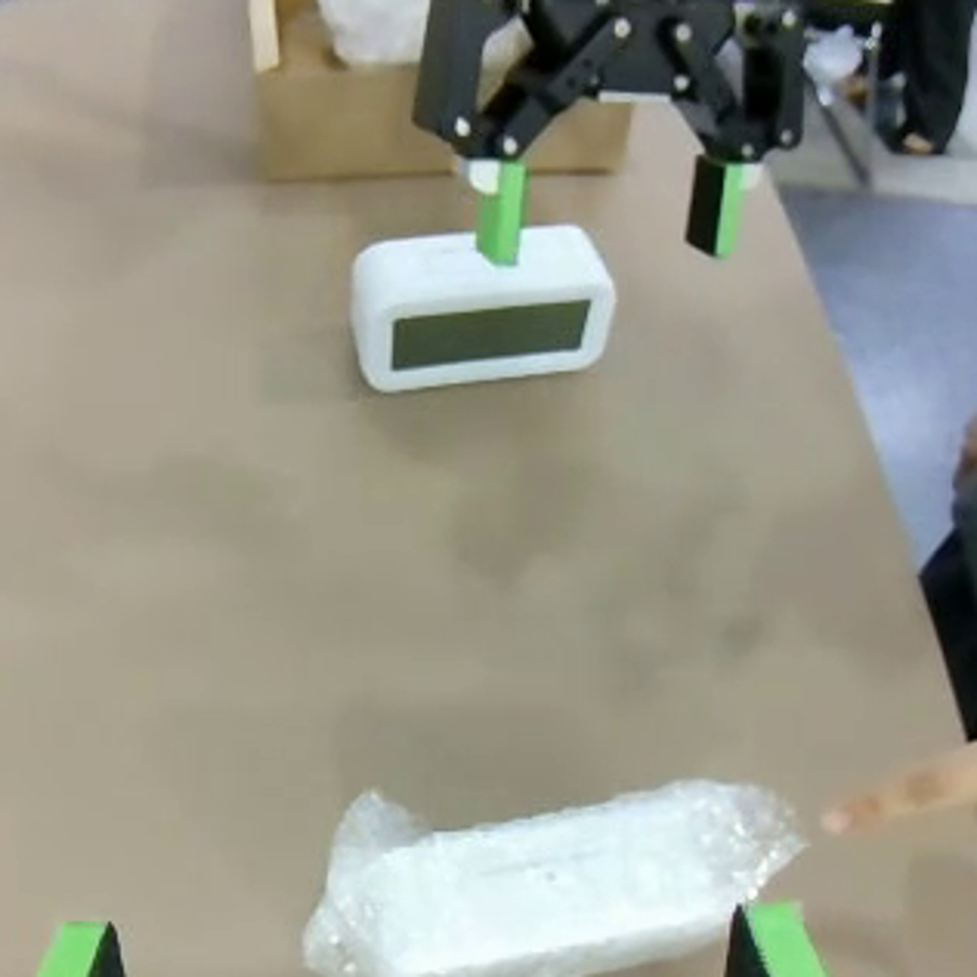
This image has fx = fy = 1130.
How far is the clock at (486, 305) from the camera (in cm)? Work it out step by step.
Physical span: about 14.0 cm
Edge pixels: (352, 321), (613, 290)
Apparent span = sqrt((613 - 352)^2 + (321 - 290)^2) = 263 px
Distance from the camera = focal length * physical span / apparent span = 1130 * 14.0 / 263 = 60.2 cm
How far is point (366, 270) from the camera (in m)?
0.567
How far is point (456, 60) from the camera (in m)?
0.333
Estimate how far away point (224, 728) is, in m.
0.513
